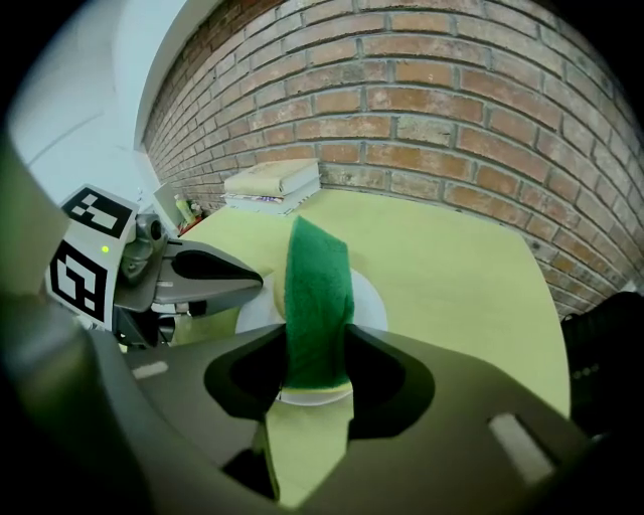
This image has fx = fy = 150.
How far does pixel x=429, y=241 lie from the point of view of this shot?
21.6 centimeters
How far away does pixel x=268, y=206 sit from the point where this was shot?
32.1 centimeters
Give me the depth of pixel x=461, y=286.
15.2 centimeters
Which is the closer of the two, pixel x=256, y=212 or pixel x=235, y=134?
pixel x=256, y=212
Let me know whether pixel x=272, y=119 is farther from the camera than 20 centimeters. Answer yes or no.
yes
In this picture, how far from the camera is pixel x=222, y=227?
32.0 centimeters
